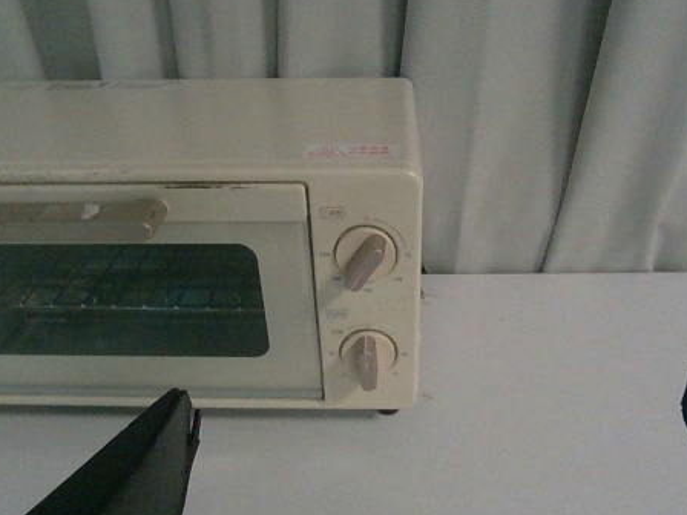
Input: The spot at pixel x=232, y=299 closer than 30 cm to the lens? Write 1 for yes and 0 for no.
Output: 0
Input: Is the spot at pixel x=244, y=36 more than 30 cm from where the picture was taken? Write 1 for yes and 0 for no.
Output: 1
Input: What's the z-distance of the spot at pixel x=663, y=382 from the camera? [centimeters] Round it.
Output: 48 cm
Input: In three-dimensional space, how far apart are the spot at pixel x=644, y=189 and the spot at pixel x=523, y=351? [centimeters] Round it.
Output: 19 cm
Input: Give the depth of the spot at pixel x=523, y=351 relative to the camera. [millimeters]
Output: 518 mm
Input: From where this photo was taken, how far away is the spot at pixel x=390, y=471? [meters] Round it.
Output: 0.41 m
